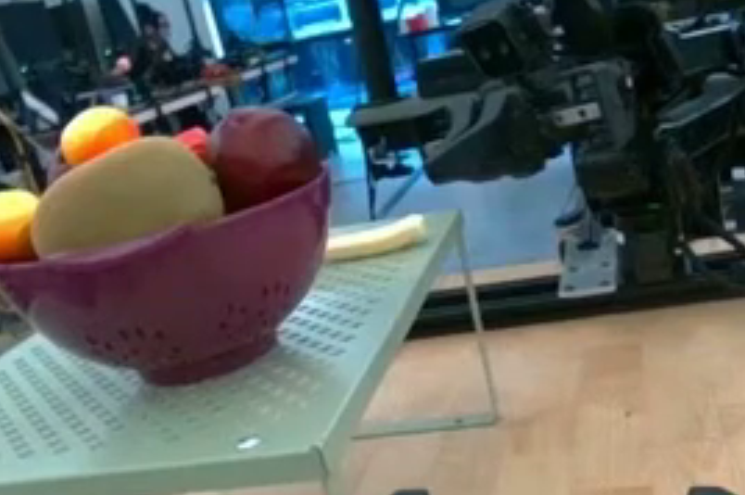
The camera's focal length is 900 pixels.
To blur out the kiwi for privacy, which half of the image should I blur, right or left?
left

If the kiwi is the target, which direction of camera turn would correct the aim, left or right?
left

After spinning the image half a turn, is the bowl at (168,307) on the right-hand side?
yes

